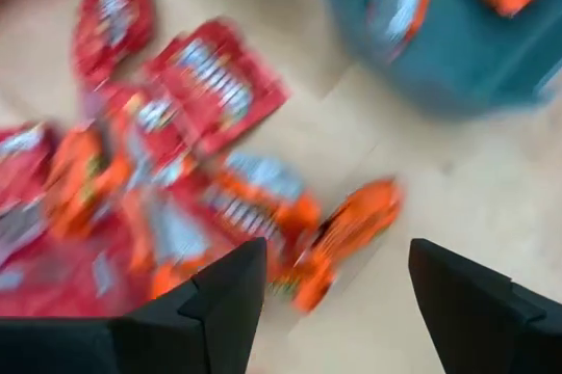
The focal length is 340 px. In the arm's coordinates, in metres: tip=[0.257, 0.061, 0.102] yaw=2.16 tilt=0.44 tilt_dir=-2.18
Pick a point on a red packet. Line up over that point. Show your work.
Red packet: pixel (226, 68)
Spot straight below the gripper: (351, 227)
Gap right in the picture ≈ -0.082 m
Gap up in the picture ≈ 0.104 m
Picture right, in the arm's axes = (cos(yaw), sin(yaw)) = (cos(2.16), sin(2.16)) = (-0.556, 0.831)
Picture up, in the arm's axes = (-sin(yaw), cos(yaw)) = (-0.831, -0.556)
Move = gap right · picture right + gap up · picture up = -0.082 · (-0.556, 0.831) + 0.104 · (-0.831, -0.556) = (-0.041, -0.126) m
New position = tip + move = (0.257, 0.061) + (-0.041, -0.126) = (0.216, -0.065) m
Distance to move = √((-0.041)² + (-0.126)²) = 0.133 m
Lined up before the move (within 0.02 m)? 0.133 ≥ 0.02, so no
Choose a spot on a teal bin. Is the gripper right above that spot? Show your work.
Teal bin: pixel (476, 65)
Spot straight below the gripper: (351, 227)
Gap right in the picture ≈ 0.078 m
Gap up in the picture ≈ 0.101 m
Picture right, in the arm's axes = (cos(yaw), sin(yaw)) = (cos(2.16), sin(2.16)) = (-0.556, 0.831)
Picture up, in the arm's axes = (-sin(yaw), cos(yaw)) = (-0.831, -0.556)
Move = gap right · picture right + gap up · picture up = 0.078 · (-0.556, 0.831) + 0.101 · (-0.831, -0.556) = (-0.127, 0.009) m
New position = tip + move = (0.257, 0.061) + (-0.127, 0.009) = (0.130, 0.070) m
Distance to move = √((-0.127)² + 0.009²) = 0.127 m
Lined up (within 0.02 m)? 0.127 ≥ 0.02, so no
